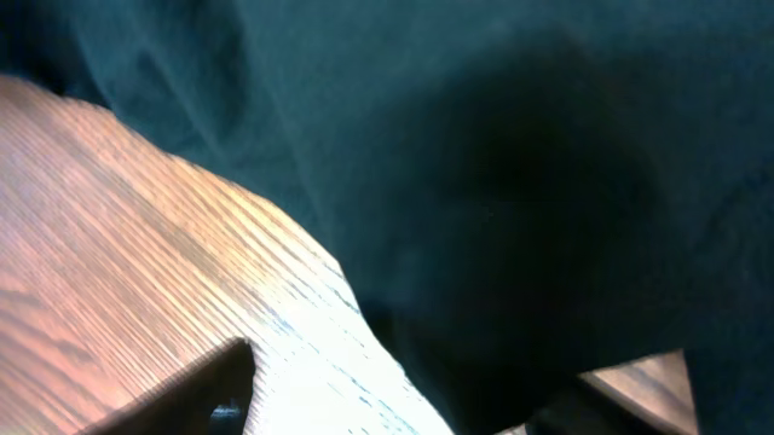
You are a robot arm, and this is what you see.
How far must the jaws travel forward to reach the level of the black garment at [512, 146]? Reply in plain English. 0.032 metres more.
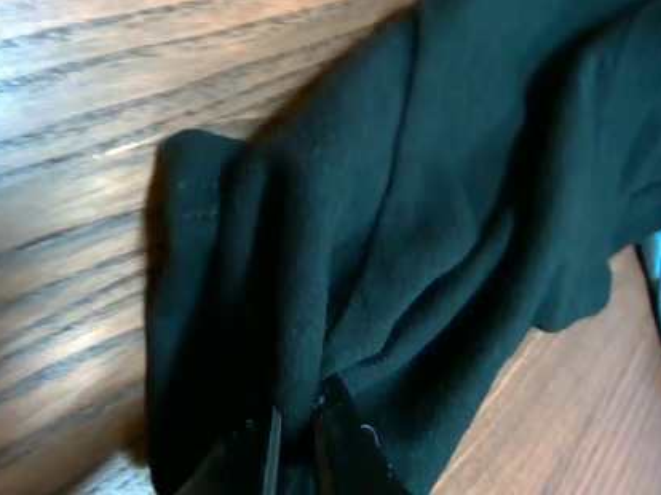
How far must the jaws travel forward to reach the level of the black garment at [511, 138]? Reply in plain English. 0.087 metres more.
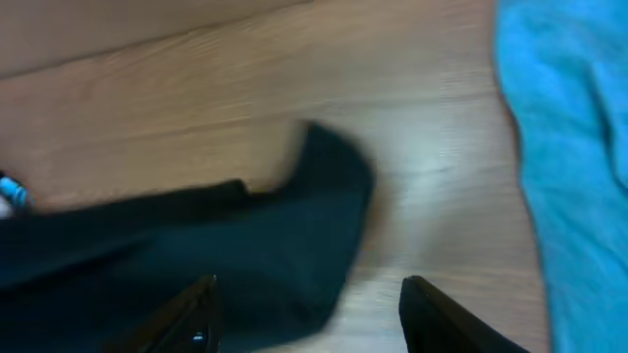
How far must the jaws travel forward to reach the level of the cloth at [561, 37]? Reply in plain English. 0.281 metres more.
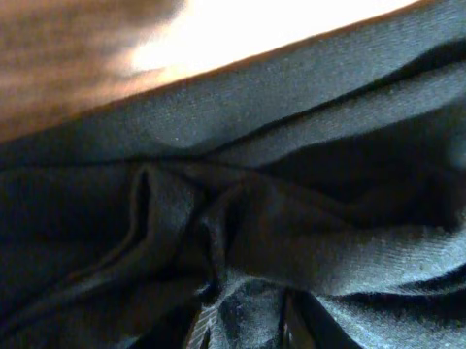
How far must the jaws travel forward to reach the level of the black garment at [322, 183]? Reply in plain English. 0.020 metres more.
